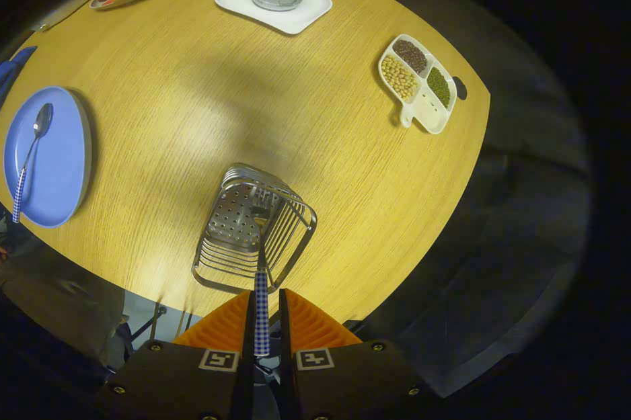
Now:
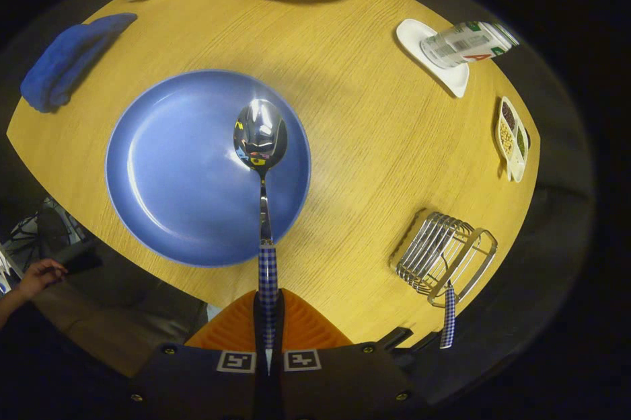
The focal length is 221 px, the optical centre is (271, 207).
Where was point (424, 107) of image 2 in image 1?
[233, 52]
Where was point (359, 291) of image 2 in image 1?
[187, 257]
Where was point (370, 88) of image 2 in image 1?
[163, 54]
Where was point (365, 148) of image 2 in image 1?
[150, 112]
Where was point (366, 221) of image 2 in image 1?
[161, 182]
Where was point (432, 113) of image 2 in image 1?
[247, 56]
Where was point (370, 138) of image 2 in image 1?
[155, 100]
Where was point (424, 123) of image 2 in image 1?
[231, 69]
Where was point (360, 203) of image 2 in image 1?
[151, 165]
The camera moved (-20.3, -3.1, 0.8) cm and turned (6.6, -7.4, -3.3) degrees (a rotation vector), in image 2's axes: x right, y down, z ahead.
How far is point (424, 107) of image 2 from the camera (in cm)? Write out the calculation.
In image 1: (233, 52)
Lens distortion: too large to triangulate
Depth by eye ≈ 20.5 cm
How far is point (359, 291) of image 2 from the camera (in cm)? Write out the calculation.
In image 1: (187, 257)
Lens distortion: too large to triangulate
Depth by eye ≈ 26.6 cm
